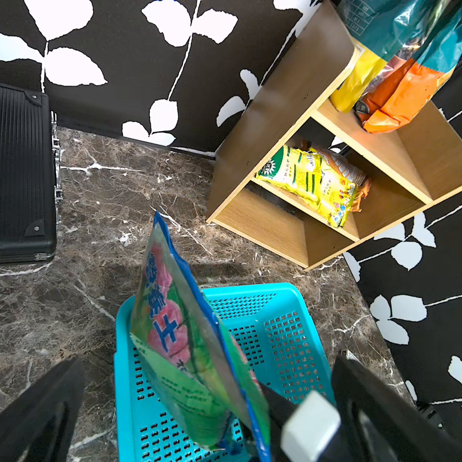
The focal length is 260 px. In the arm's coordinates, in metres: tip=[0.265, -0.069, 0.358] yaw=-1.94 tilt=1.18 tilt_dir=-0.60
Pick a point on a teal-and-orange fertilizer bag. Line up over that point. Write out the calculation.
Teal-and-orange fertilizer bag: at (204, 382)
Spot straight below the gripper: (82, 416)
Gap right in the picture ~ 0.054 m
Gap up in the picture ~ 0.012 m
Picture right, in the arm's axes = (cos(yaw), sin(yaw)) = (cos(-1.94), sin(-1.94)) = (-0.361, -0.933)
Picture up, in the arm's axes = (-sin(yaw), cos(yaw)) = (0.933, -0.361)
Move = gap right * picture right + gap up * picture up = 0.054 * (-0.361, -0.933) + 0.012 * (0.933, -0.361) = (-0.008, -0.055) m
Target = tip + move = (0.265, -0.069) + (-0.008, -0.055) = (0.257, -0.124) m
Length of the move = sqrt((-0.008)**2 + (-0.055)**2) = 0.056 m
Lined up before the move (within 0.02 m)? 0.056 >= 0.02, so no
